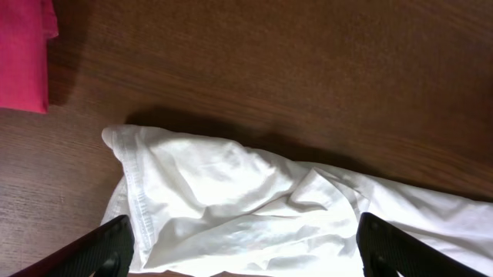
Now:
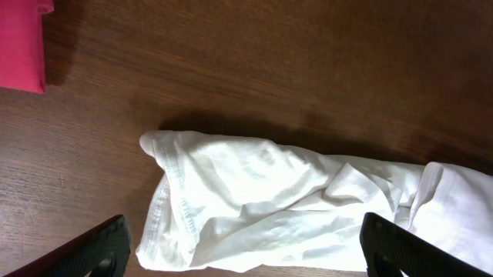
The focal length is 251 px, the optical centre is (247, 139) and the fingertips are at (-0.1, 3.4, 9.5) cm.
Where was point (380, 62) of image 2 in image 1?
[372, 79]
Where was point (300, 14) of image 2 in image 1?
[293, 35]
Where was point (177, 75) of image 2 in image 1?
[176, 94]
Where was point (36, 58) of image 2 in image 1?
[40, 81]
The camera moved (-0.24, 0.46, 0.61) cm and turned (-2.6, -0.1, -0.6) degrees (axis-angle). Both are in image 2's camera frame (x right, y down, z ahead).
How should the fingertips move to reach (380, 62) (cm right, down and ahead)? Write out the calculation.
In image 1: (372, 79)
Lens distortion: small
Corrected for the turn = (372, 79) rotated by (2.6, 0.1, 0.6) degrees = (375, 68)
Disparity in y = 68 - 62 = 6 px, too small to triangulate
Depth by eye ~ 25.4 cm
Right of the camera = (x - centre x) * depth / focal length = (380 - 247) * 25.4 / 251 = 13.5 cm
Down from the camera = (y - centre y) * depth / focal length = (62 - 139) * 25.4 / 251 = -7.8 cm
From the fingertips = (right, down, depth) - fingertips = (13.5, -7.8, 25.4) - (-0.1, 3.4, 9.5) = (13.6, -11.2, 15.9) cm
If I closed now, would that point be between the fingertips? no
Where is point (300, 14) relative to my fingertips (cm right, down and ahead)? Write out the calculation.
In image 1: (293, 35)
Lens distortion: small
Corrected for the turn = (293, 35) rotated by (2.6, 0.1, 0.6) degrees = (296, 22)
Disparity in y = 22 - 14 = 8 px, too small to triangulate
Depth by eye ~ 23.1 cm
Right of the camera = (x - centre x) * depth / focal length = (300 - 247) * 23.1 / 251 = 4.9 cm
Down from the camera = (y - centre y) * depth / focal length = (14 - 139) * 23.1 / 251 = -11.5 cm
From the fingertips = (right, down, depth) - fingertips = (4.9, -11.5, 23.1) - (-0.1, 3.4, 9.5) = (5.0, -14.9, 13.6) cm
If I closed now, would that point be between the fingertips? no
